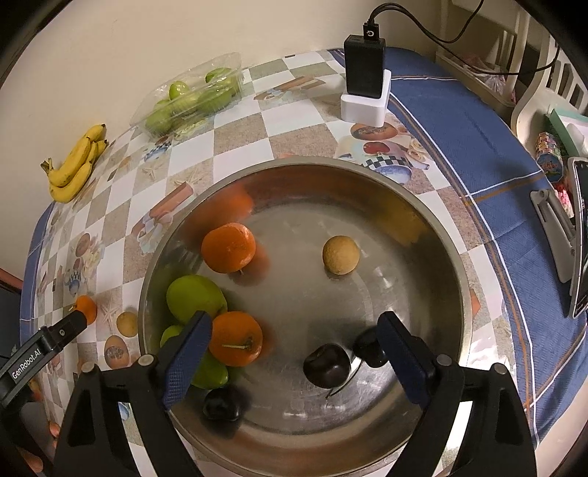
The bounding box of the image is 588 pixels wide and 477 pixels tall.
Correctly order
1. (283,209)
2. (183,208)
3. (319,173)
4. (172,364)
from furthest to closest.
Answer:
(183,208) → (283,209) → (319,173) → (172,364)

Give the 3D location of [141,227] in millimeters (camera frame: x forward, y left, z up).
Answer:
(217, 175, 29)

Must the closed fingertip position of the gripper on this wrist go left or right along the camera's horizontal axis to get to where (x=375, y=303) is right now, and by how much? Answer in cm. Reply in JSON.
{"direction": "right", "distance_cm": 5.6}

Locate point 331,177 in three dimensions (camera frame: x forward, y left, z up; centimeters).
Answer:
(16.1, -2.9, 5.6)

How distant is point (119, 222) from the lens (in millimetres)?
231

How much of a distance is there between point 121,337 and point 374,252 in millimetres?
257

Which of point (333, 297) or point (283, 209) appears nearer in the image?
point (333, 297)

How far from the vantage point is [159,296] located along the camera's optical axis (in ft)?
0.51

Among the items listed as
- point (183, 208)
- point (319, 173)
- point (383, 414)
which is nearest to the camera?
point (383, 414)

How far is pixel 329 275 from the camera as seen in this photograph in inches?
6.29

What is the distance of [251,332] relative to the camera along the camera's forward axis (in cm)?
13.1

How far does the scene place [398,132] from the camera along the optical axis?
0.20 m

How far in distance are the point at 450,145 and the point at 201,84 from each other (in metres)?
0.40

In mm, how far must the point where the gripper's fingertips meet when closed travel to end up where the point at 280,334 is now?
33

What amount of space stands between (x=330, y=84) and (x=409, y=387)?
343mm

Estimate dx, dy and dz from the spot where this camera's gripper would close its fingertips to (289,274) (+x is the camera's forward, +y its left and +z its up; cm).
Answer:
(3.7, 0.4, 2.0)

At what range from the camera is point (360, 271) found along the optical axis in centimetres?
15.6

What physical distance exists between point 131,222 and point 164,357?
9.11 inches

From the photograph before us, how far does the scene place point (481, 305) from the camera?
0.12 m

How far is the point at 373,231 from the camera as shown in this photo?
160 millimetres

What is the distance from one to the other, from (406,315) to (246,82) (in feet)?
1.31

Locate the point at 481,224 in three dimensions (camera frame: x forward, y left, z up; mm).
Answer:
(148, -168, 25)

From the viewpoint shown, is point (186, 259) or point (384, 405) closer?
point (384, 405)

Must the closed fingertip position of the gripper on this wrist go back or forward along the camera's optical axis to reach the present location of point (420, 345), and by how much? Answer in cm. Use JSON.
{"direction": "back", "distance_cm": 5.6}

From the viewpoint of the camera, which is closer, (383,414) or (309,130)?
(383,414)

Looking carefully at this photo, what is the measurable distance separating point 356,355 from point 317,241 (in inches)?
3.43

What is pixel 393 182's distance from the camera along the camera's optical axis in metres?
0.14
